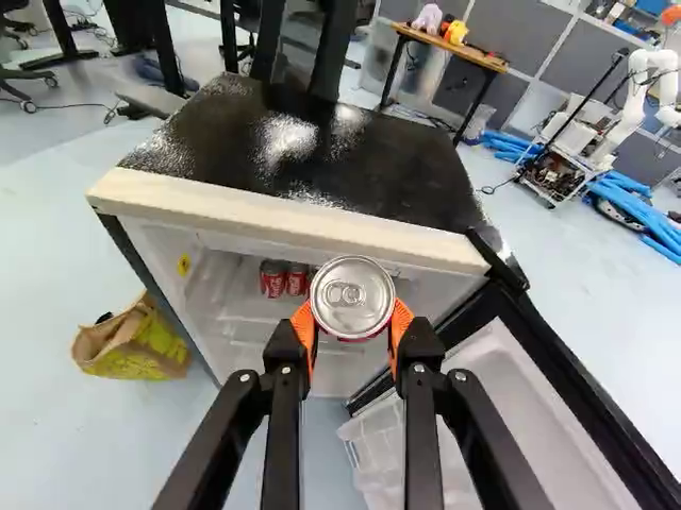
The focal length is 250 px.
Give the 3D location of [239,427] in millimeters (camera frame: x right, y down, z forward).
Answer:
(-49, 72, 112)

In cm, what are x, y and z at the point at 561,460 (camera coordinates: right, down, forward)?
(21.0, 19.5, 24.7)

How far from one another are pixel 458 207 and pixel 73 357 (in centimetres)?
87.9

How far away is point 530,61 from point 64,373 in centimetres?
364.9

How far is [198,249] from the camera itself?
0.415m

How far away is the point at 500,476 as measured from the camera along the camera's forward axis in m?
0.083

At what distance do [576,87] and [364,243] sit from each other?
3.246 meters

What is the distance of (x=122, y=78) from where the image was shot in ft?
6.315

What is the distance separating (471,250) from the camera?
32.1 centimetres

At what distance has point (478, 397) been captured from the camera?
11.2cm

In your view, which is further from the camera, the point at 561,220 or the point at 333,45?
the point at 561,220

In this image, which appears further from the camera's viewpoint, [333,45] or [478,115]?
[478,115]

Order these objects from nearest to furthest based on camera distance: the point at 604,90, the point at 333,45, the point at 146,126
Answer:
the point at 333,45 < the point at 146,126 < the point at 604,90

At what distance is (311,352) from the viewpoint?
6.09 inches

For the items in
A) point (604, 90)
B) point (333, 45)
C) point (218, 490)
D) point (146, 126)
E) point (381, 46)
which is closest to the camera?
point (218, 490)

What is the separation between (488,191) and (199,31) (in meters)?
3.807

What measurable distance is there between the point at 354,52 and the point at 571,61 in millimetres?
2773

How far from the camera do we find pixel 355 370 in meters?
0.790

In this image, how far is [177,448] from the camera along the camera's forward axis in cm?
71.9

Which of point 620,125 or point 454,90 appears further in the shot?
point 454,90

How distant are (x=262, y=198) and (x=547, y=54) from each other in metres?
3.179

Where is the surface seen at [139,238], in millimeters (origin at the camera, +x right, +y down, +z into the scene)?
(-240, -31, 287)

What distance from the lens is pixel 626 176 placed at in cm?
259.8
